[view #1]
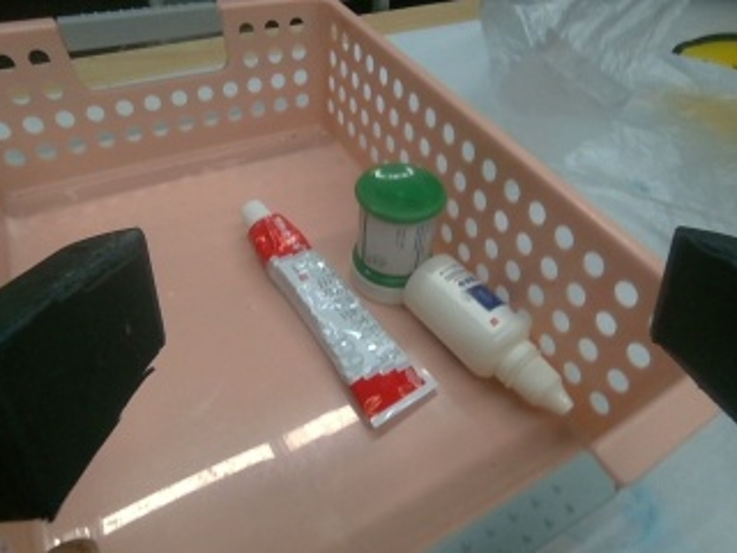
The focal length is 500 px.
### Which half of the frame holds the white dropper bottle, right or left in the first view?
right

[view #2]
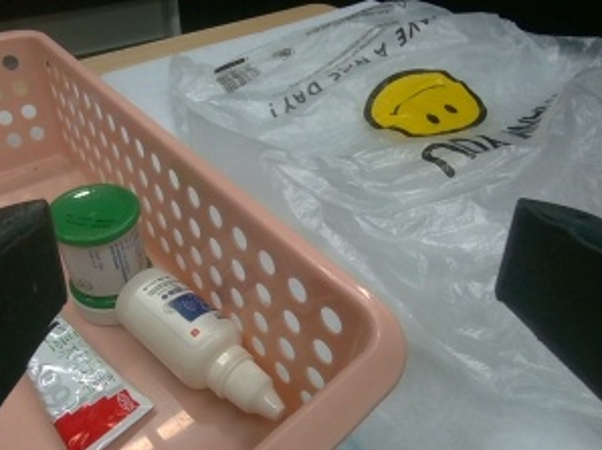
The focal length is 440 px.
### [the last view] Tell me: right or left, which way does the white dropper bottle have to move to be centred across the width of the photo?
right

